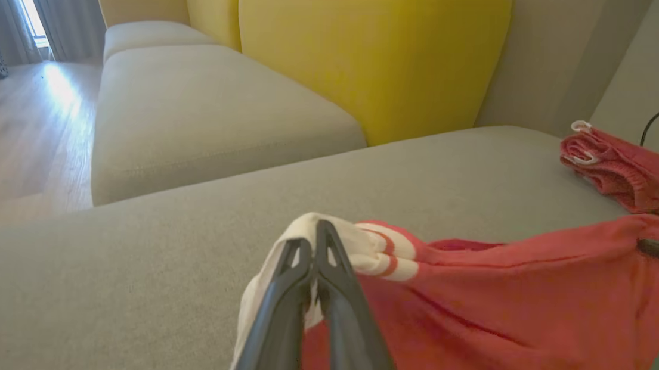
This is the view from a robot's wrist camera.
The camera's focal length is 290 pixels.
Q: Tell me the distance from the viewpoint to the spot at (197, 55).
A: 43.8 in
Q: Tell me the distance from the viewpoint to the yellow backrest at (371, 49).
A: 26.9 in
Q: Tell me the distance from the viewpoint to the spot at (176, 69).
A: 35.7 in
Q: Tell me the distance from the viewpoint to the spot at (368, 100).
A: 28.4 in
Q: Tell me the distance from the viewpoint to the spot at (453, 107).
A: 28.9 in
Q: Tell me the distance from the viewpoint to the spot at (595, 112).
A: 29.5 in
